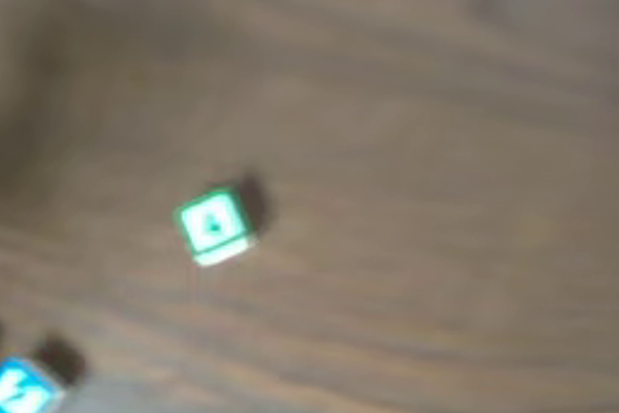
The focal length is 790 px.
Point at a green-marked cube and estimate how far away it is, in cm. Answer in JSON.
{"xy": [217, 227], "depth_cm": 41.6}
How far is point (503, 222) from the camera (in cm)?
43.7
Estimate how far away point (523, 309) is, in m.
0.428
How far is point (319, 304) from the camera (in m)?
0.435
